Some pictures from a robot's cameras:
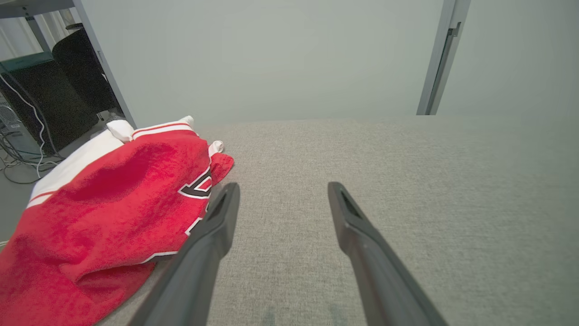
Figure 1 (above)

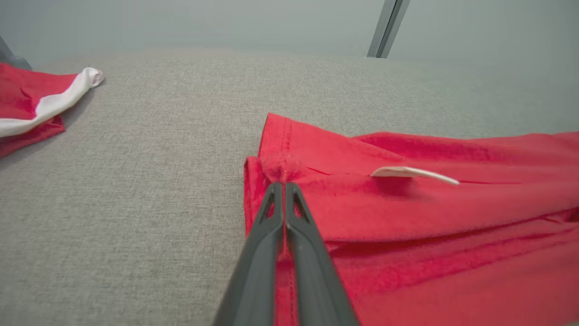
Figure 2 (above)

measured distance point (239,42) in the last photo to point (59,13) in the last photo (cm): 43
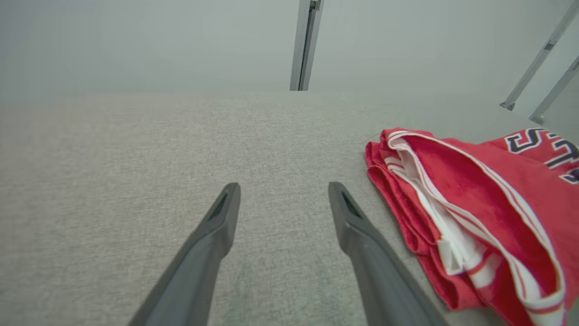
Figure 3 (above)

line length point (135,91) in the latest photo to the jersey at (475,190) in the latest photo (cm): 71
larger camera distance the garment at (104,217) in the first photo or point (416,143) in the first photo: point (416,143) in the first photo
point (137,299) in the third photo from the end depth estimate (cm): 18
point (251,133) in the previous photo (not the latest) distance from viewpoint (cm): 19
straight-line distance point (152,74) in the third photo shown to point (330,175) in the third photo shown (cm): 58
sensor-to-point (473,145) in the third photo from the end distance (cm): 30
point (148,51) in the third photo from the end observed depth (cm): 64
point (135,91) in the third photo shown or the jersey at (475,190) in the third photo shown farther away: point (135,91) in the third photo shown
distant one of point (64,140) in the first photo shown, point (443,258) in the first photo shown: point (64,140) in the first photo shown
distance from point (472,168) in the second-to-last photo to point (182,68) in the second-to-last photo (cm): 32
